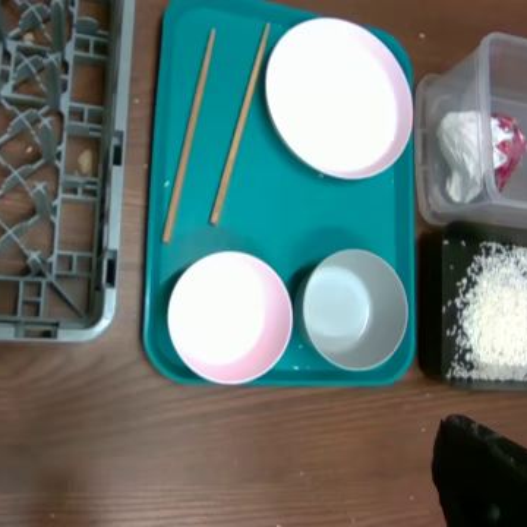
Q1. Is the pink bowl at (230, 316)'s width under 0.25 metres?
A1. yes

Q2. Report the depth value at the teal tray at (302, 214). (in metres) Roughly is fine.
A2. The camera is 0.52 metres from the teal tray at (302, 214).

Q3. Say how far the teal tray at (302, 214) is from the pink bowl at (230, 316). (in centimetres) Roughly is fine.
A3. Somewhere around 14 centimetres.

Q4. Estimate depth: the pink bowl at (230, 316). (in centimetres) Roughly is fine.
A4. Looks like 46 centimetres.

